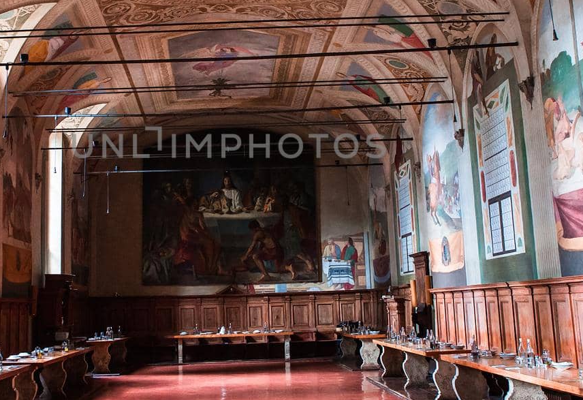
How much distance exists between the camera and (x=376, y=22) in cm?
1732

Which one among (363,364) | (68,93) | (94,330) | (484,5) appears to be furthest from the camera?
(94,330)

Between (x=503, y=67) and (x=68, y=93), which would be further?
(x=68, y=93)

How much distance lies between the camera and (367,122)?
986 inches

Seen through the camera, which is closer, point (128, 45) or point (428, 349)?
point (428, 349)

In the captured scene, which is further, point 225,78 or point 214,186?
point 214,186

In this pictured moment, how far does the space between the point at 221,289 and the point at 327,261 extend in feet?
12.6

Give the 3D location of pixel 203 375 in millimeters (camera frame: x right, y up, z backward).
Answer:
(-2337, -4590, -21729)

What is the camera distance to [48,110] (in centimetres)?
2058

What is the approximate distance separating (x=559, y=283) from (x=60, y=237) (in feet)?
50.0

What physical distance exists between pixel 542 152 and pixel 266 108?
13519 mm

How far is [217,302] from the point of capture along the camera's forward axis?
2820 cm

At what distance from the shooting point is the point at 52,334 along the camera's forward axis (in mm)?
20591

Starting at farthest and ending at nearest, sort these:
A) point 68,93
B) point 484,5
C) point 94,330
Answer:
point 94,330, point 68,93, point 484,5

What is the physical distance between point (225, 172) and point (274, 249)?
10.4 ft

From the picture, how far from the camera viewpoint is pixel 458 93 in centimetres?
1771

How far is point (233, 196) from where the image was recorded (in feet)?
94.0

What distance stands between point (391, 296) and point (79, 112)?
441 inches

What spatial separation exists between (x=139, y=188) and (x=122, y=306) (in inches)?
162

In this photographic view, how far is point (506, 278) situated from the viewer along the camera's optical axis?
15.6 meters

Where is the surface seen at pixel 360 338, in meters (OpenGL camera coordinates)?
(1.86, -3.76, -22.86)

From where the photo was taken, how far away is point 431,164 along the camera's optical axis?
21.0 meters

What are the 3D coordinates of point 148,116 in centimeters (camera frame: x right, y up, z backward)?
(-465, 273, -2626)
